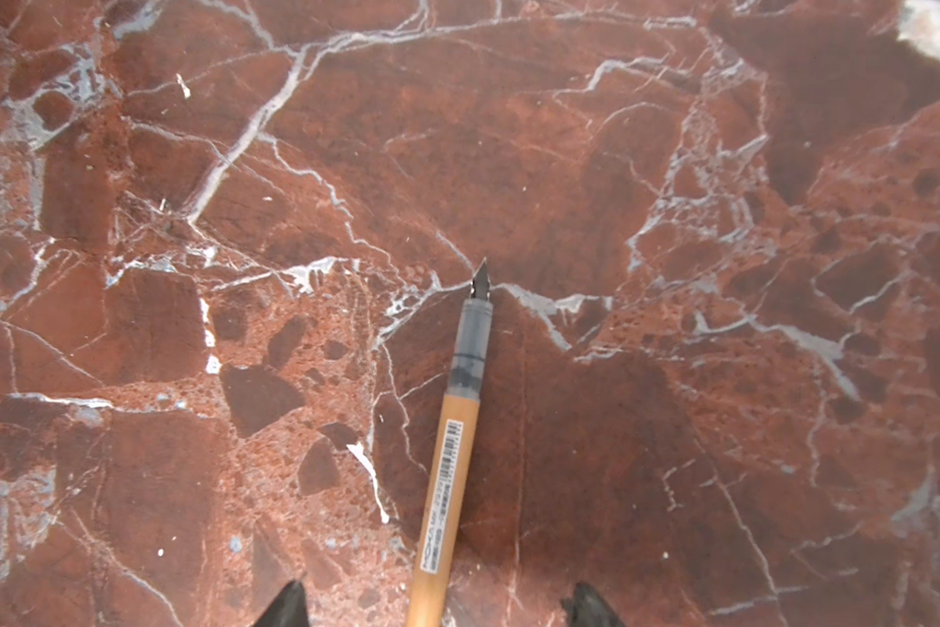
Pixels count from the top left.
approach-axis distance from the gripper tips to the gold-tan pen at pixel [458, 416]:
5.3 cm
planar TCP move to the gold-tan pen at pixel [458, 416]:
right 1.0 cm and up 0.8 cm
